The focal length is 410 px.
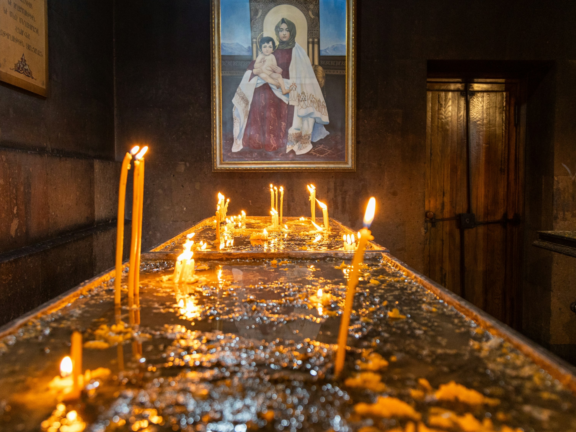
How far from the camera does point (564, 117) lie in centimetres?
469

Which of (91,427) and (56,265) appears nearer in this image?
(91,427)

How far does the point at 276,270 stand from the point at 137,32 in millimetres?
3998

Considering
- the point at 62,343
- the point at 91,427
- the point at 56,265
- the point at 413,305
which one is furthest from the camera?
the point at 56,265

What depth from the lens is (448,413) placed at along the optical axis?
0.66m

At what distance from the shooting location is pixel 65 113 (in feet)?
11.6

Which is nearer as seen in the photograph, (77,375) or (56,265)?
(77,375)

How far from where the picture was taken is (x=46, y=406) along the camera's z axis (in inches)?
25.3

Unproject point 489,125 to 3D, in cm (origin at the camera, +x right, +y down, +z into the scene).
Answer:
(253, -114, 522)

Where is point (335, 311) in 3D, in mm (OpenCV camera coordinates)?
(130, 265, 1150)

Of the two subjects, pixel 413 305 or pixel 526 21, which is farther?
pixel 526 21

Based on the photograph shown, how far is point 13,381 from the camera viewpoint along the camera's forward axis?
28.2 inches

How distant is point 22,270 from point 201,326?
2.22m

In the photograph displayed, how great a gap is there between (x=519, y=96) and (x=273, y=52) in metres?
3.10

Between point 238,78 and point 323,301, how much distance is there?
12.5 feet

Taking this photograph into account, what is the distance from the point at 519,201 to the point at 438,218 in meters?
0.98

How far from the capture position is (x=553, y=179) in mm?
4683

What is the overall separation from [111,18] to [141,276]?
13.3 feet

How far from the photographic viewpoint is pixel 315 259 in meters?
1.89

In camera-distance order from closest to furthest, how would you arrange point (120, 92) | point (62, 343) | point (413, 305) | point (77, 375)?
point (77, 375) → point (62, 343) → point (413, 305) → point (120, 92)

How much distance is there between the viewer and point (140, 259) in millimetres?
1790

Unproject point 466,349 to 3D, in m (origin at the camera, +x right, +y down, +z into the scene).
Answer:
(0.38, 0.28, 0.90)

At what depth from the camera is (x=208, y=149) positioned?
4.61 meters
